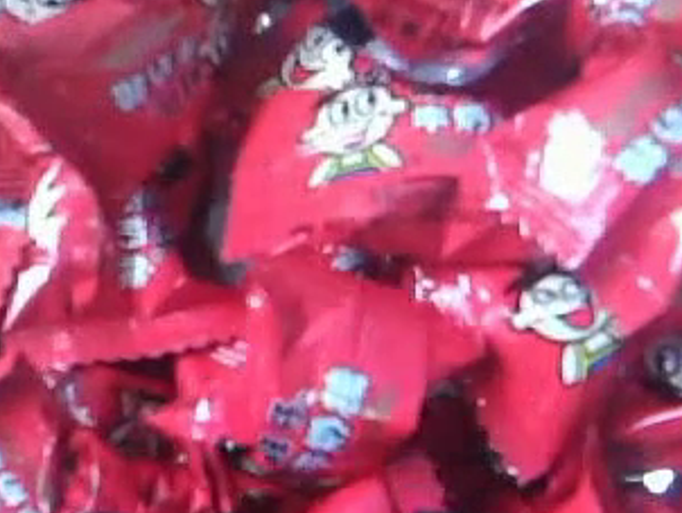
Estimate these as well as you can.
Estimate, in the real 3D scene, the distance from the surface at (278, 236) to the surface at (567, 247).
3.4 centimetres.

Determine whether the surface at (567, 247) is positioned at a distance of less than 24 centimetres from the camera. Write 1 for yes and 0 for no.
1

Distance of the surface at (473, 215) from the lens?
12.4 centimetres.

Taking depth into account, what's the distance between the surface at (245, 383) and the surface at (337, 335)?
1.3 centimetres.

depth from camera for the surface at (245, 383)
12.8 centimetres.

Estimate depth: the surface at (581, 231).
11.6 centimetres.

